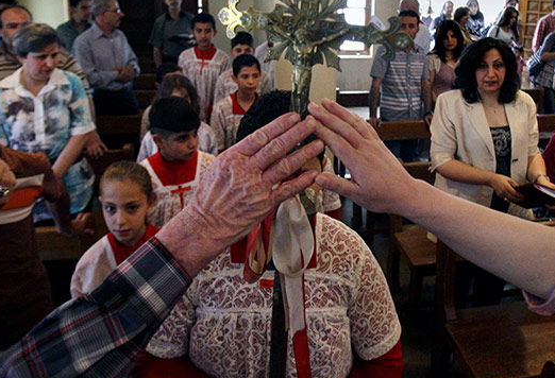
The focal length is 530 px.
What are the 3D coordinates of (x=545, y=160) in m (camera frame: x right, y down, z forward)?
(1.53, -0.16, 3.01)

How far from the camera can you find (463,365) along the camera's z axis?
2.24 m

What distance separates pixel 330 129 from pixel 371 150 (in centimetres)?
8

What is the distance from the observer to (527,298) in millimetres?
986

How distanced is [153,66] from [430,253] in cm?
757

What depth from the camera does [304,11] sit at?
3.35 feet

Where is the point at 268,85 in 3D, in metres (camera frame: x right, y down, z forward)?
(-0.08, -0.91, 4.59)

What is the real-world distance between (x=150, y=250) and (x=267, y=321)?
57 cm

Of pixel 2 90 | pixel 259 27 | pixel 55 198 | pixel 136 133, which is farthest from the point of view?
pixel 136 133

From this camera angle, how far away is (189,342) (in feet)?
4.73

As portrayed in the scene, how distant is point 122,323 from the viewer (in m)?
0.84

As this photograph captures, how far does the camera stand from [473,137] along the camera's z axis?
2.62m

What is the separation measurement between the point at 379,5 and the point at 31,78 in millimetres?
9875

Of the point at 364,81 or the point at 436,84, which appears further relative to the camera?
the point at 364,81

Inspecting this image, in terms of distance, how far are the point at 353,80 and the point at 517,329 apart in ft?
32.0

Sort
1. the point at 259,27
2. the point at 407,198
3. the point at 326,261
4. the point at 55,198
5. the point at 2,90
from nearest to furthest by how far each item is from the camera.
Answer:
the point at 407,198 → the point at 259,27 → the point at 326,261 → the point at 55,198 → the point at 2,90

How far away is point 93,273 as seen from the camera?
1.93 meters

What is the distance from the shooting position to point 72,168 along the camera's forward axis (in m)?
2.91

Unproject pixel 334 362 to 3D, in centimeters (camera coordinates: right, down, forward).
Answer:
(14, 44, 136)

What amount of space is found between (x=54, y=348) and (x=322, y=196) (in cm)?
163

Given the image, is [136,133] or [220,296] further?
[136,133]

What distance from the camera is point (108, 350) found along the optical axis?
831mm

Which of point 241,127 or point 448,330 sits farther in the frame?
point 448,330
